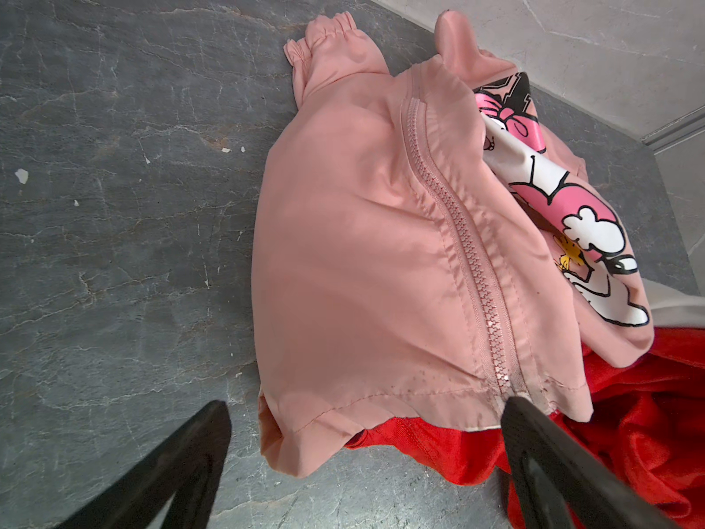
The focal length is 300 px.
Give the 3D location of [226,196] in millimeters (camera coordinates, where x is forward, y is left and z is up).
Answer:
(254, 106, 54)

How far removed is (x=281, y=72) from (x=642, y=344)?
355mm

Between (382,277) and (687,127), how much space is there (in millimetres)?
882

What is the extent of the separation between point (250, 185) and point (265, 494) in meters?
0.222

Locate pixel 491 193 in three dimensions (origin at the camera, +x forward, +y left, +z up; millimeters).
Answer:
(140, -69, 33)

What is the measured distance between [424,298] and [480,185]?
0.197ft

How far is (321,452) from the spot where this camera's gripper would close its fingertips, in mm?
66

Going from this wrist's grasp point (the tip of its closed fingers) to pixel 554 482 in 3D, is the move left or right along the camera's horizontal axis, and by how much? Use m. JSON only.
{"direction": "right", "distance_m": 0.046}

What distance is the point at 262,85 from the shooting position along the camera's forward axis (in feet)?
0.961

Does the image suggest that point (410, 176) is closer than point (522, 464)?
No

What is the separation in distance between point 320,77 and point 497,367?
27.5cm

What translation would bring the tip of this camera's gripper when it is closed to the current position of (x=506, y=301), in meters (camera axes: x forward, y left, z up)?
(0.038, -0.067, 0.031)

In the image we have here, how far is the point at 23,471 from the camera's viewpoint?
17.9cm

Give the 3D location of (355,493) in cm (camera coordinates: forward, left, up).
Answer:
(23.5, -0.3, -16.5)

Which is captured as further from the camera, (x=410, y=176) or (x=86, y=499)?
(x=86, y=499)

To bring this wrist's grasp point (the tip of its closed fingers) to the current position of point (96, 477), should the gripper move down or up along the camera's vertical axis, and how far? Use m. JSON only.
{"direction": "down", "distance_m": 0.070}

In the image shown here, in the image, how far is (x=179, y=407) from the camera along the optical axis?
0.209 m

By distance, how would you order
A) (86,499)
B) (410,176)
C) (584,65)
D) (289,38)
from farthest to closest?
(584,65), (289,38), (86,499), (410,176)

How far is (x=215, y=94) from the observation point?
27.3 centimetres

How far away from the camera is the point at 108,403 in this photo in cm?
19.8

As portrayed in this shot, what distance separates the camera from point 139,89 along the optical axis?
250 millimetres

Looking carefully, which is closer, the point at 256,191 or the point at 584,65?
the point at 256,191

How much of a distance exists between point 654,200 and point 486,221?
2.280 feet

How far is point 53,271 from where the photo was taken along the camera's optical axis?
0.204 metres

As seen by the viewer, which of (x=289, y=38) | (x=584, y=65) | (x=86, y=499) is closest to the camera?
(x=86, y=499)

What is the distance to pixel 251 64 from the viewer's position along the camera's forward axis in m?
0.295

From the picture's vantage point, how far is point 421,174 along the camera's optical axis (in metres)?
0.159
